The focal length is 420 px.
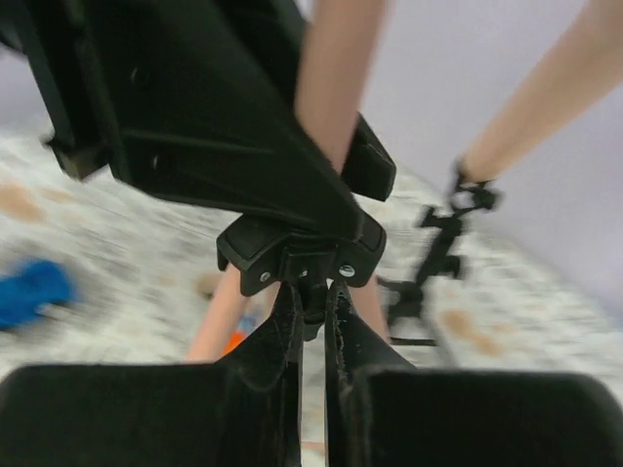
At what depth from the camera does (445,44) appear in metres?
0.528

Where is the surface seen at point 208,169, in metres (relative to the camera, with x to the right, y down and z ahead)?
(-0.032, -0.020, 0.131)

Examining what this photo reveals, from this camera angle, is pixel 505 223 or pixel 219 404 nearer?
pixel 219 404

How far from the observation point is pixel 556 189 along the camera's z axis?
523 millimetres

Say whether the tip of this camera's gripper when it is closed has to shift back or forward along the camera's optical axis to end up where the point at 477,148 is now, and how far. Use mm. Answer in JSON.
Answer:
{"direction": "forward", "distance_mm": 134}

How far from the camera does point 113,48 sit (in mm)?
110

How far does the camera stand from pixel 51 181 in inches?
21.34

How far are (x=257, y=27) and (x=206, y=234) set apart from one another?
0.421 meters

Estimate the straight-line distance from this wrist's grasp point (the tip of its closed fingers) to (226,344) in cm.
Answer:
4.8

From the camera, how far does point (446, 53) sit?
53.5 cm

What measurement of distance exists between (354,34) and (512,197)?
54.4 cm

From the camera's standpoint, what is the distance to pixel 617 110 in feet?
1.434

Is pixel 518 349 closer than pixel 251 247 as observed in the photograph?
No

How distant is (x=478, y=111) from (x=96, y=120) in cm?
51.7

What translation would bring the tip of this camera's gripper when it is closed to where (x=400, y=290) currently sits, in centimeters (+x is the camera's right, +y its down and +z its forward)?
(8.2, 3.3, 24.3)

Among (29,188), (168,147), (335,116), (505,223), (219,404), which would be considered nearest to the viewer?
(219,404)

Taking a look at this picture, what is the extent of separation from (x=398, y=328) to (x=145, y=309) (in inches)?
10.86

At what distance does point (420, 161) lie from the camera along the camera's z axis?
645mm

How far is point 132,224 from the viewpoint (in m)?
0.516

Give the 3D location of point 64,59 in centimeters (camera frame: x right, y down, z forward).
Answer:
(-6.6, -4.6, 11.2)

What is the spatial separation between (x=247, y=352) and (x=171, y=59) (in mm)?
77

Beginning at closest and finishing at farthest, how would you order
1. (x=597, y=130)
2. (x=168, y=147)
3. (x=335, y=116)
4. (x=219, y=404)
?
(x=219, y=404)
(x=335, y=116)
(x=168, y=147)
(x=597, y=130)

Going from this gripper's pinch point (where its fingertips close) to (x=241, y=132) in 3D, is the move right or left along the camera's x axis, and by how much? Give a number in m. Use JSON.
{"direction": "left", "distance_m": 0.020}

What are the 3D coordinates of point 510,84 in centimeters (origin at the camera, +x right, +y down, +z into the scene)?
(23.8, -17.8, 49.8)

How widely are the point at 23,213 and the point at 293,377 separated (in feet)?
1.814

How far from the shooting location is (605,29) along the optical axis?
0.486 feet
